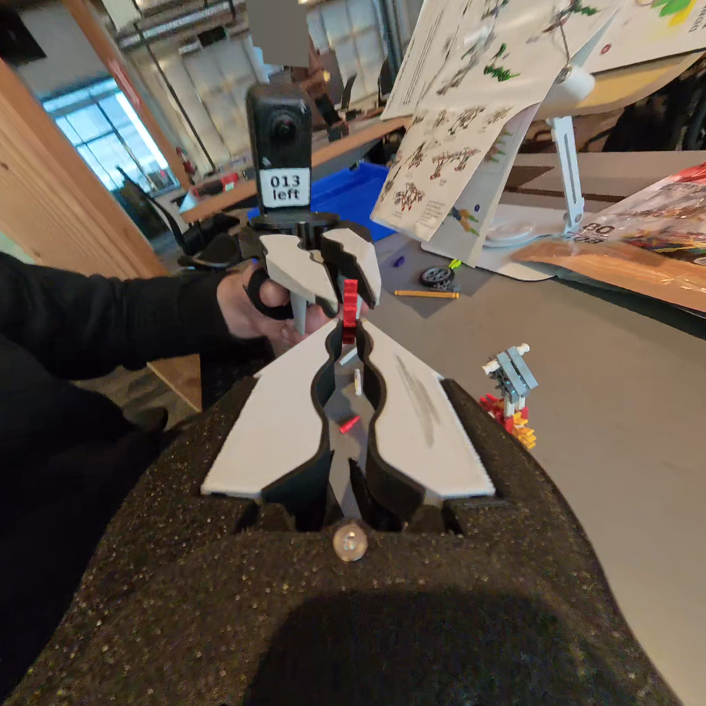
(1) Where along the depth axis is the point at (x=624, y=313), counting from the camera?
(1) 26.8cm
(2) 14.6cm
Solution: 1
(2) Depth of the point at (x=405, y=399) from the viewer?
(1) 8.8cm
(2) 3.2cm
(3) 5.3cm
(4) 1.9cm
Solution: 1
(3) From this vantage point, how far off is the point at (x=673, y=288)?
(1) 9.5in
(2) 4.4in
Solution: 1
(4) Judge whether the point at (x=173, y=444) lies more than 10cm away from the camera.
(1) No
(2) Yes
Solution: 1
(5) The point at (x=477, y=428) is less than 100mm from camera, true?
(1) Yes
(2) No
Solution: 1
